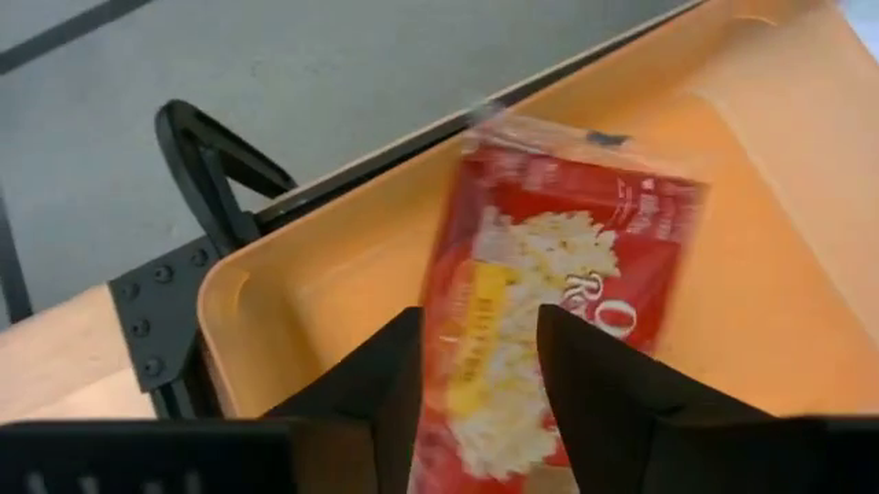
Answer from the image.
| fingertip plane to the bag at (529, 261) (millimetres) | 56 |
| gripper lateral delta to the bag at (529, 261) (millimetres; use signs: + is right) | 21 |
